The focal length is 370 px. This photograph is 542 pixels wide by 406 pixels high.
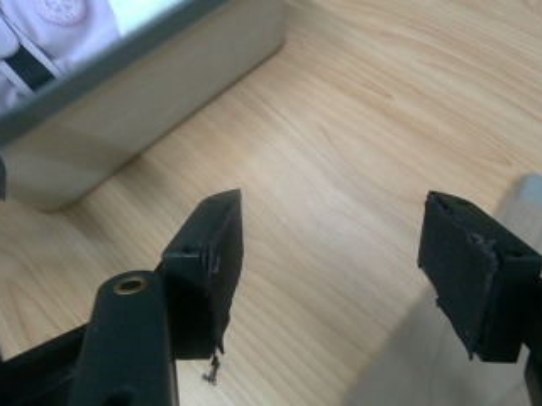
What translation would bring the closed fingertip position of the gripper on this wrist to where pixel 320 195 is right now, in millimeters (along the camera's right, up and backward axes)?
(18, 12, -139)

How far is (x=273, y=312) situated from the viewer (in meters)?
0.219

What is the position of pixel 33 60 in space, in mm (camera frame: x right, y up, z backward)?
(-149, 90, -241)

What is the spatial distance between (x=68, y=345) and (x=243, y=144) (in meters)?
0.224

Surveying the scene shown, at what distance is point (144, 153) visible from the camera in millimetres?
285

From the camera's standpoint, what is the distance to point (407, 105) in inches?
10.90

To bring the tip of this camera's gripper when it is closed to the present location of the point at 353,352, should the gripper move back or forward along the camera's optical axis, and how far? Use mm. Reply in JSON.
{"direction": "forward", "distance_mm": 91}

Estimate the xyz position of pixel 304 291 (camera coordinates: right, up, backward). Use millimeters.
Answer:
(20, -54, -222)

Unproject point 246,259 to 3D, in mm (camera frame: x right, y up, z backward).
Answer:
(-15, -36, -236)

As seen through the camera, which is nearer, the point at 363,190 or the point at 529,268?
the point at 529,268

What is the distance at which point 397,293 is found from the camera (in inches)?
8.42

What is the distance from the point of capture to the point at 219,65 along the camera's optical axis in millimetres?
277

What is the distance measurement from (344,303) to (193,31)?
0.640 ft

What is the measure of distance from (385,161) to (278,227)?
0.293ft

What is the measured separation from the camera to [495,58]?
28.8cm

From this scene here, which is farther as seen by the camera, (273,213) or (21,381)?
(273,213)

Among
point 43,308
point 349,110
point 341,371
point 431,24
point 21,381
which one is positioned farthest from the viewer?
point 431,24

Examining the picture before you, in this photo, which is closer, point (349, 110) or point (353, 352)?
point (353, 352)

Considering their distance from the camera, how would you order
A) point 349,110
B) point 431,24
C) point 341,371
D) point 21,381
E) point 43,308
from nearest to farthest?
point 21,381, point 341,371, point 43,308, point 349,110, point 431,24

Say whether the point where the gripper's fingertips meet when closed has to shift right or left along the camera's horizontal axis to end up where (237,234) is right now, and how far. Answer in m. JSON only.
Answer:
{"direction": "left", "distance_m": 0.025}

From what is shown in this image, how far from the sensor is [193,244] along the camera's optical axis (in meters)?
0.073

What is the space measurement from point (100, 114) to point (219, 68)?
0.093 metres

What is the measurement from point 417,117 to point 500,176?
72 mm

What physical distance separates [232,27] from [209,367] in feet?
0.731

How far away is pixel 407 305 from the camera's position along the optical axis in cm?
21.0

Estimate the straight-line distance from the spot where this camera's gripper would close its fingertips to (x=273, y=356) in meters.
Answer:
0.126

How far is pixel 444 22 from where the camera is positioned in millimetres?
314
